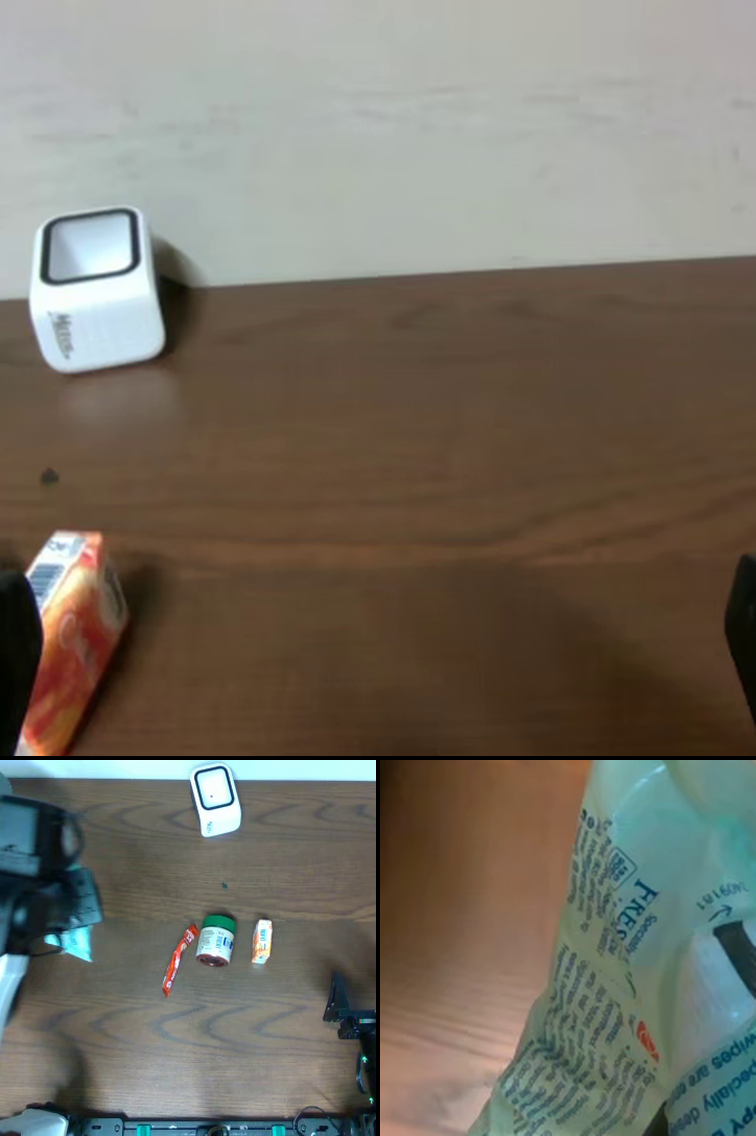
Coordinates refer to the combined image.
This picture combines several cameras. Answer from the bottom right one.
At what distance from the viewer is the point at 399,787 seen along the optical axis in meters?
0.395

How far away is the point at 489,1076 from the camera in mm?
401

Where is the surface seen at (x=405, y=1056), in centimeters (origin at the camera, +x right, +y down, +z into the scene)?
(-9.3, 6.4, 40.6)

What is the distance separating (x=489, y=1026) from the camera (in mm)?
399

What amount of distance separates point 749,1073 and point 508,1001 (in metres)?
0.334

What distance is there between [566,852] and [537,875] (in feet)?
0.073

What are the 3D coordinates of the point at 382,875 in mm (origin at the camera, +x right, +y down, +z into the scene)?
(-106, -44, 400)

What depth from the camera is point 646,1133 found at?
8.2 cm

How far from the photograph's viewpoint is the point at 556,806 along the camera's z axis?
385 millimetres

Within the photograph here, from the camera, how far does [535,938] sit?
15.45 inches

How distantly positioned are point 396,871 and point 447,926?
44 mm

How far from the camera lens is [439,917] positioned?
398 mm

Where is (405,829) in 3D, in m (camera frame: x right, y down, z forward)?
(-0.093, -0.071, 0.397)

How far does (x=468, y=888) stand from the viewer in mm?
395

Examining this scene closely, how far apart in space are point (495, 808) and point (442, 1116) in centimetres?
18.8

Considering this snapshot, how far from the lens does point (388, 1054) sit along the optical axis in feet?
1.334
